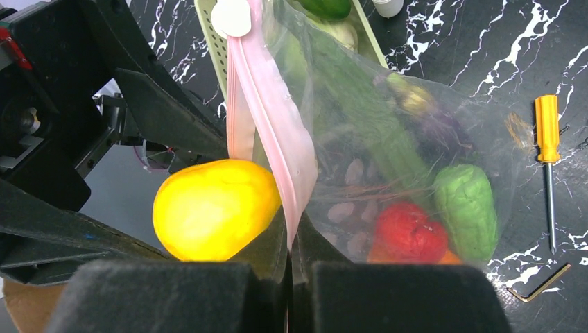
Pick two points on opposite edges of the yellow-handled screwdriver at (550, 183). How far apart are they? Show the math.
True size: about 16.4 cm
Endpoints: (546, 95), (554, 254)
Size in pixels = sqrt((554 - 546)^2 + (254 - 95)^2) = 159 px
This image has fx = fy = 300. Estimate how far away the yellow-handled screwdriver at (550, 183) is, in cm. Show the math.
Distance from the camera = focal length * true size / size in pixels = 300 * 16.4 / 159 = 30.9 cm
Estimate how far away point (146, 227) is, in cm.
63.5
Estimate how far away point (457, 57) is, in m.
0.353
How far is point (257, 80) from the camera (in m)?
0.109
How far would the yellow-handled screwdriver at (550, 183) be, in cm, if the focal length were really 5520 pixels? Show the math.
Distance from the camera = focal length * true size / size in pixels = 5520 * 16.4 / 159 = 569.4 cm
